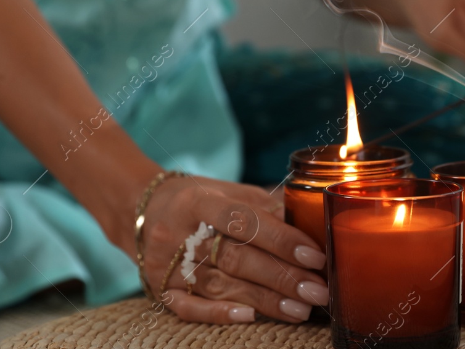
object length the gold bangle bracelet located at <142, 222> ... 6.9 centimetres
